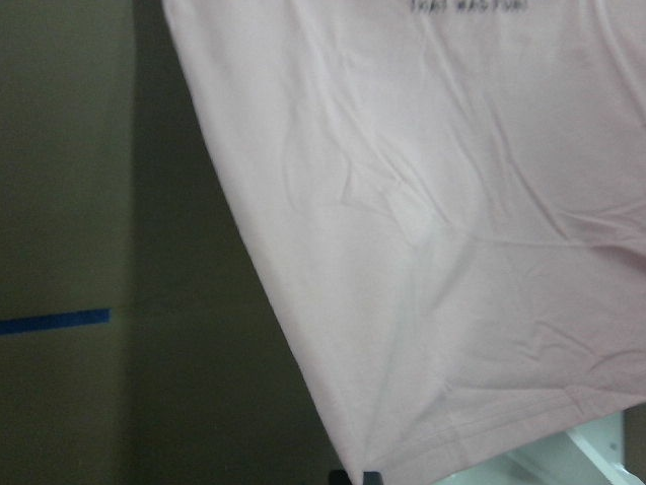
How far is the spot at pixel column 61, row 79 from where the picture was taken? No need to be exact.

0.34 metres

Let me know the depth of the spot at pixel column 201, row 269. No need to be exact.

0.36 metres

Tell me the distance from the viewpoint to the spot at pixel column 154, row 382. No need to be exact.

0.35 metres

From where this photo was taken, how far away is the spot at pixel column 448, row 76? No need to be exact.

0.36 metres

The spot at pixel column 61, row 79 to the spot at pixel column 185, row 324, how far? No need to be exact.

0.20 metres

